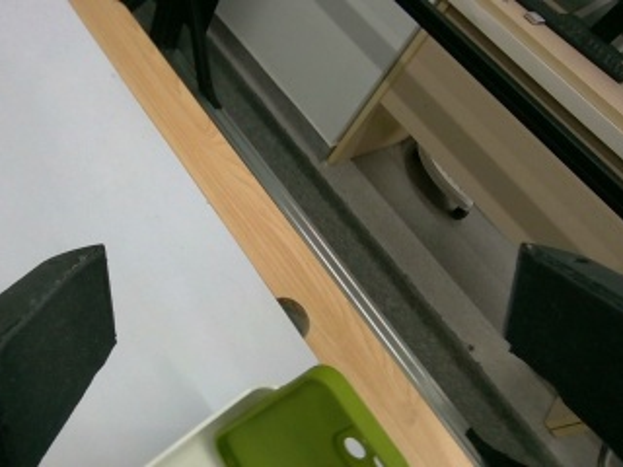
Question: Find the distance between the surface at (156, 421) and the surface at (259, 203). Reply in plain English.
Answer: In the real scene, the surface at (156, 421) and the surface at (259, 203) are separated by 0.28 m, point to point.

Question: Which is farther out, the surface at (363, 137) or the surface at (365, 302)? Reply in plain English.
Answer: Between the surface at (363, 137) and the surface at (365, 302), the one lying at greater depth is the surface at (363, 137).

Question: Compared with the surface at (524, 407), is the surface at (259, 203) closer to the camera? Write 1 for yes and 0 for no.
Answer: 1

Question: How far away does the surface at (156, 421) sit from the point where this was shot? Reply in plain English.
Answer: The surface at (156, 421) is at a depth of 0.30 m.

